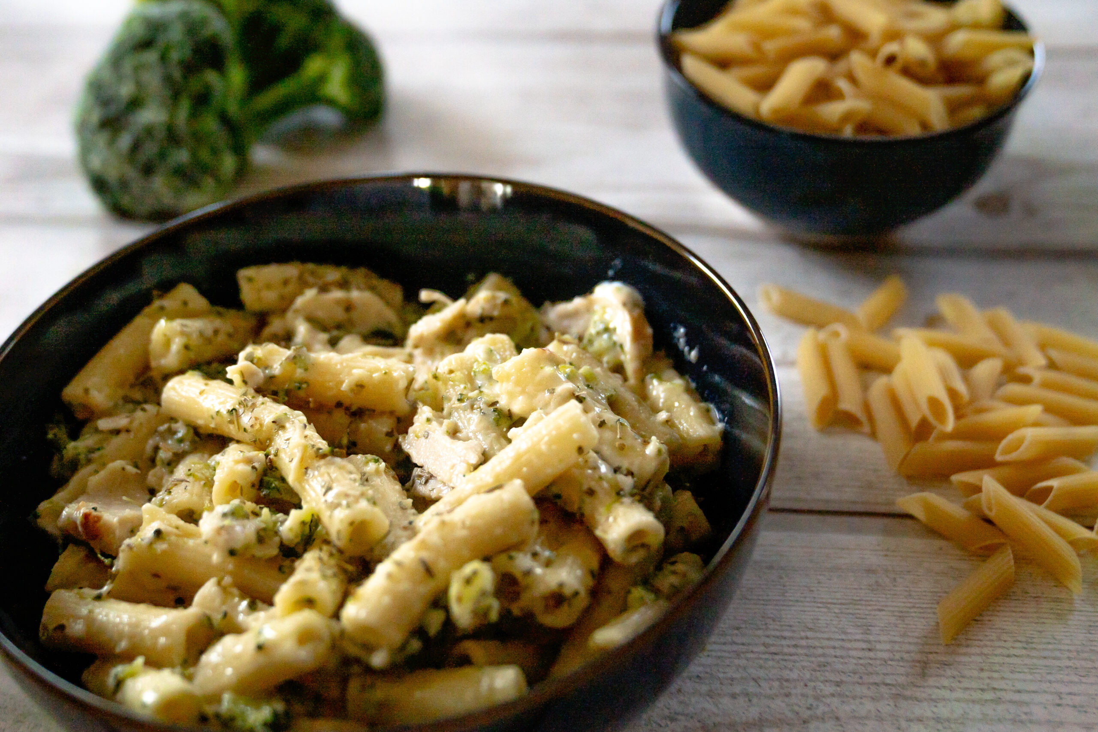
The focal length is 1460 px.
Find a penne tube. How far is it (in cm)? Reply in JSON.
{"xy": [432, 694], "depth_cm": 37.7}
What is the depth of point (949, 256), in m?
0.620
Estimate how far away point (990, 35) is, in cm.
60.2
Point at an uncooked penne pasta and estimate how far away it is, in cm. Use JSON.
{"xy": [1032, 534], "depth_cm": 46.7}
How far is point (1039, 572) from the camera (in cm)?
47.2
